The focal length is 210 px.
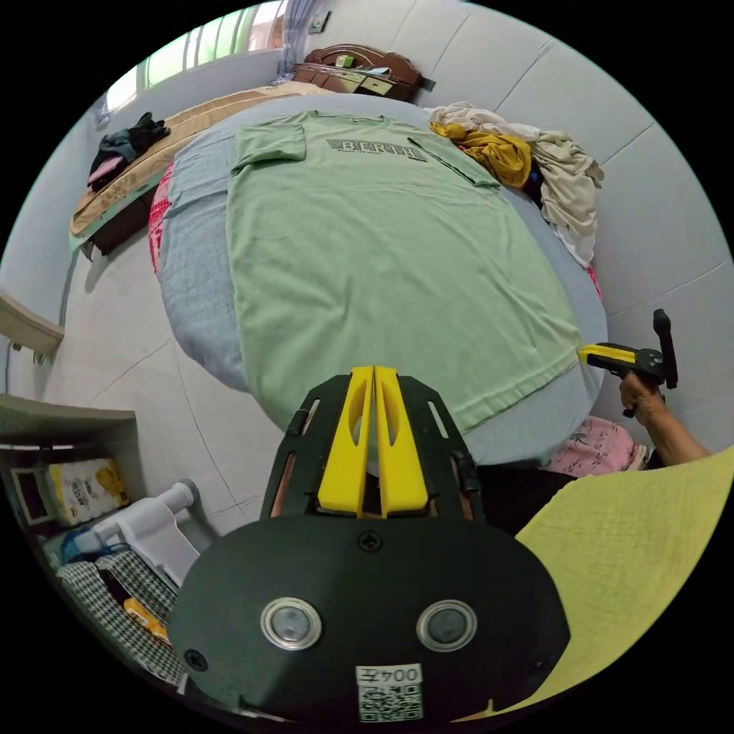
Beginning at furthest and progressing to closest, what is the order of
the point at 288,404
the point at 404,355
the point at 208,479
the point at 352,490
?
the point at 208,479 > the point at 404,355 > the point at 288,404 > the point at 352,490

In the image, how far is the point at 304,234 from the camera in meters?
0.219

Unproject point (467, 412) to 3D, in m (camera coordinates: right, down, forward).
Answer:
(0.109, 0.042, 0.225)

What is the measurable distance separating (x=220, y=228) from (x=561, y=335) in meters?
0.582

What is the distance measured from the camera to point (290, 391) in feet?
0.608

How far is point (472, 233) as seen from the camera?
0.297 m

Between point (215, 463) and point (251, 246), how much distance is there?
1036mm

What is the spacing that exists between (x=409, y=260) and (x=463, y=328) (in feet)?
0.358

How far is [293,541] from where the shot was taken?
0.044 m

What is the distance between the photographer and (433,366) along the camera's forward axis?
227 mm

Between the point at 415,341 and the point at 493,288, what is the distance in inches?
6.86

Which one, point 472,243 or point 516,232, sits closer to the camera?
point 472,243

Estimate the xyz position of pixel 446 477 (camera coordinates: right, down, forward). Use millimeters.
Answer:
(26, 36, 67)

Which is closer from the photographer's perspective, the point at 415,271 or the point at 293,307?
the point at 293,307

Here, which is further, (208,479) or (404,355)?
(208,479)

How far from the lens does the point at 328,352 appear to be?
0.202 meters

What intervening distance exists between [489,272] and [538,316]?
0.404 feet

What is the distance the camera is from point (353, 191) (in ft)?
0.830

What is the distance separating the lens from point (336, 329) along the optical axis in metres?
0.208

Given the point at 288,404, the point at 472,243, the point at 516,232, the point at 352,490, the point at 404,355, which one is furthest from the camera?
the point at 516,232

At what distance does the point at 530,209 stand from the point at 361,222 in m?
0.618

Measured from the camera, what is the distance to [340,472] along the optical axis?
0.069 m

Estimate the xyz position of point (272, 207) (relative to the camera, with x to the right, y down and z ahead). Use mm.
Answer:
(-129, -221, 216)
